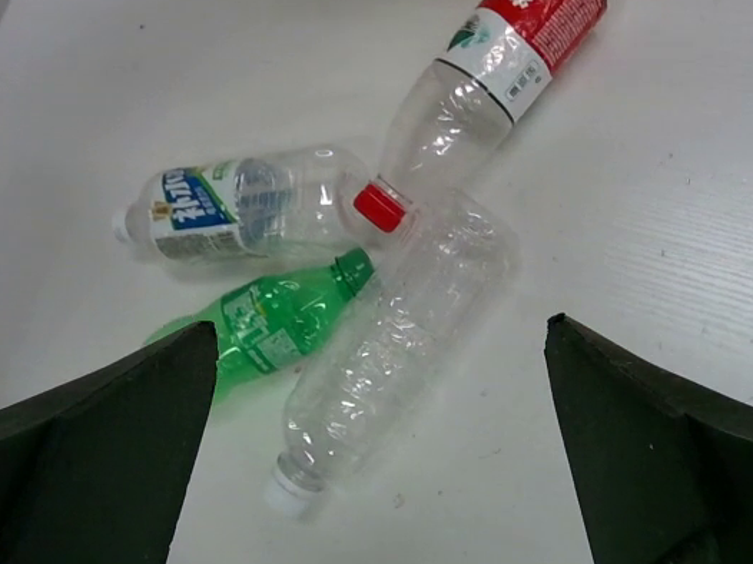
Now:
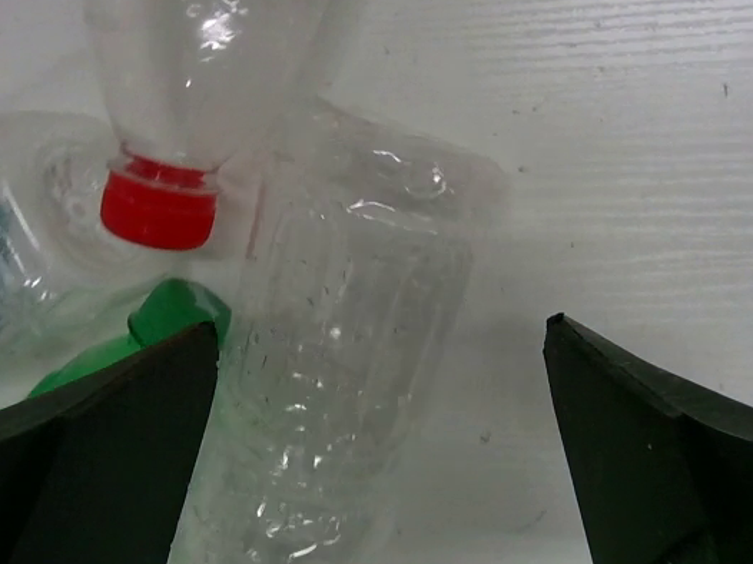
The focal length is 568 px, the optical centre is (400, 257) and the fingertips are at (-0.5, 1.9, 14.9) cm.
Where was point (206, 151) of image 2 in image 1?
[409, 194]
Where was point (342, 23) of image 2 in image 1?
[493, 164]
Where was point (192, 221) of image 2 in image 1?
[392, 218]
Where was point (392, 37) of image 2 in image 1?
[513, 180]
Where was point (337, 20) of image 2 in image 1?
[491, 162]
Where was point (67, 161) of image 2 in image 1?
[350, 176]
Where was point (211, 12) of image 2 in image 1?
[439, 139]
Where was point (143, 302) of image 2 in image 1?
[345, 253]
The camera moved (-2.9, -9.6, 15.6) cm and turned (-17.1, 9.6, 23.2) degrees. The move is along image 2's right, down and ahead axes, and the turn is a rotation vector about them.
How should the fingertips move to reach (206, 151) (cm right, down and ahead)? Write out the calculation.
In image 1: (409, 194)
Lens distortion: small
Without the rotation = (409, 194) rotated by (17.1, -9.6, -23.2) degrees = (247, 35)
Parallax in y = 35 − 151 = -116 px
Pixels from centre = 35 − 257 = -222 px
Depth = (focal length × move down − pixels from centre × move ahead) / parallax = (568 × (-9.6) − (-222) × 15.6) / (-116) = (-5452.8 − (-3463.2)) / (-116) = -1989.6 / (-116) = 17.2 cm
Right of the camera = (x − centre x) × depth / focal length = (206 − 400) × 17.2 / 568 = -5.9 cm
Down from the camera = (y − centre y) × depth / focal length = (151 − 257) × 17.2 / 568 = -3.2 cm
From the fingertips = (right, down, depth) − fingertips = (-5.9, -3.2, 17.2) − (-0.5, 1.9, 14.9) = (-5.4, -5.1, 2.3) cm
Would closing now pinch that exact spot? no
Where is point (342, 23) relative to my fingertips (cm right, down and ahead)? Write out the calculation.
In image 1: (493, 164)
Lens distortion: small
Without the rotation = (493, 164) rotated by (17.1, -9.6, -23.2) degrees = (319, -32)
Parallax in y = -32 − 23 = -55 px
Pixels from centre = -32 − 257 = -289 px
Depth = (focal length × move down − pixels from centre × move ahead) / parallax = (568 × (-9.6) − (-289) × 15.6) / (-55) = (-5452.8 − (-4508.4)) / (-55) = -944.4 / (-55) = 17.2 cm
Right of the camera = (x − centre x) × depth / focal length = (342 − 400) × 17.2 / 568 = -1.8 cm
Down from the camera = (y − centre y) × depth / focal length = (23 − 257) × 17.2 / 568 = -7.1 cm
From the fingertips = (right, down, depth) − fingertips = (-1.8, -7.1, 17.2) − (-0.5, 1.9, 14.9) = (-1.3, -9.0, 2.3) cm
Would closing now pinch that exact spot? no
